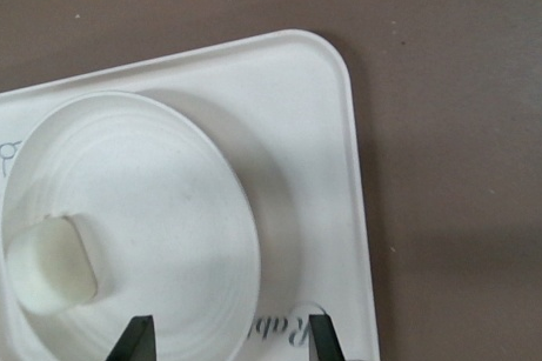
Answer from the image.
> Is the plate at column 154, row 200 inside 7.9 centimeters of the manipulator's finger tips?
Nope.
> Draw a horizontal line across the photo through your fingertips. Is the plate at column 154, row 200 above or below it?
Above.
